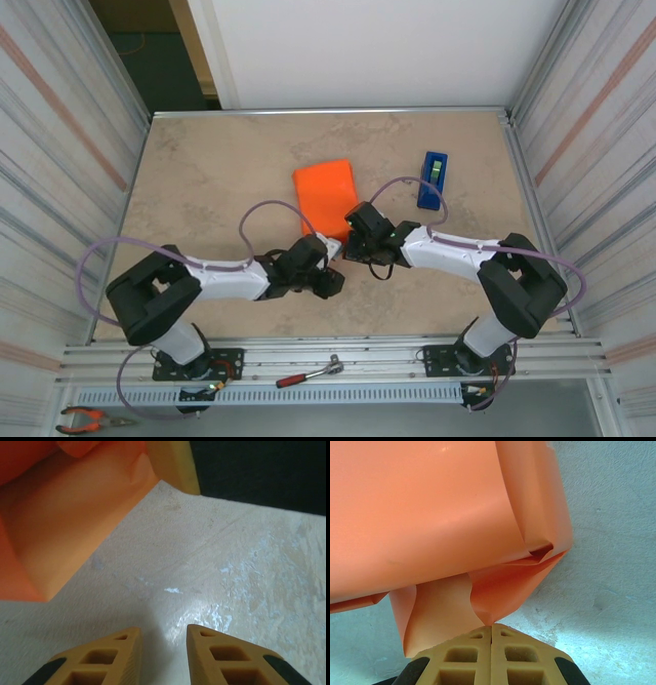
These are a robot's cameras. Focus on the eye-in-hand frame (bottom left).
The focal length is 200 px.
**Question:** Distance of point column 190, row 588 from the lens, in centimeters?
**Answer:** 12.0 cm.

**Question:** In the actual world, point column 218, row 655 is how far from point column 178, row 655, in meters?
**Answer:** 0.046 m.

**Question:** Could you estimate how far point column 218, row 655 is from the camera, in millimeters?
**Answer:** 73 mm.

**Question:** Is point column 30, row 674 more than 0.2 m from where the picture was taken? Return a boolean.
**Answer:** False

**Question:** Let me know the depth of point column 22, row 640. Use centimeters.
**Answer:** 8.6 cm.

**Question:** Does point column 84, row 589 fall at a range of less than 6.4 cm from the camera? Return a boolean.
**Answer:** False

